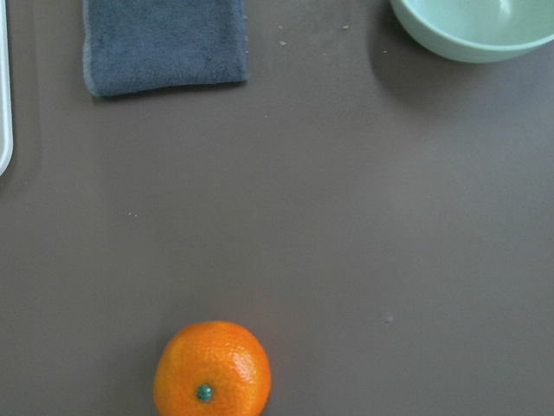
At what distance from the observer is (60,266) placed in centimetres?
30.2

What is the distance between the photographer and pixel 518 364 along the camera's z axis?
0.273 meters

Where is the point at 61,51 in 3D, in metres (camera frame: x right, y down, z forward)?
(-0.176, -0.126, 0.324)

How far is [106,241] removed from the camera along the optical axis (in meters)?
0.302

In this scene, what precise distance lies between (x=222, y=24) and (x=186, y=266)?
18.6cm

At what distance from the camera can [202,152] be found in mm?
306

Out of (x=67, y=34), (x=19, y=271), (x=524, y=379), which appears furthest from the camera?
(x=67, y=34)

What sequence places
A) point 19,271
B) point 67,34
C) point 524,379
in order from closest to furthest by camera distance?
1. point 524,379
2. point 19,271
3. point 67,34

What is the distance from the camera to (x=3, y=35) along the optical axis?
323 mm

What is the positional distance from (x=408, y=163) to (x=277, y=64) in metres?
0.125

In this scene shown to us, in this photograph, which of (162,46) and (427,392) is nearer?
(427,392)

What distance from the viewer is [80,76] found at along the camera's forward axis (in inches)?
12.61

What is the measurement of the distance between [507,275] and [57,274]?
328 millimetres

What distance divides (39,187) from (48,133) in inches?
1.73

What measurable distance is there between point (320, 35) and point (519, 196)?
189 mm

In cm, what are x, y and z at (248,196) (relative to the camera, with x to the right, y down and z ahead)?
(-2.3, -0.8, 29.9)

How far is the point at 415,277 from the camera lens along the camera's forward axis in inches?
11.20

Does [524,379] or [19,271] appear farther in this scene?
[19,271]

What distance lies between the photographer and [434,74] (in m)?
0.301

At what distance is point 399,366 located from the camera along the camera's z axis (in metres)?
0.278

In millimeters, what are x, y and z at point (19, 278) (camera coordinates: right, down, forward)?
(-196, 55, 303)

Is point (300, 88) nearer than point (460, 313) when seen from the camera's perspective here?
No

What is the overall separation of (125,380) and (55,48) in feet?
0.871
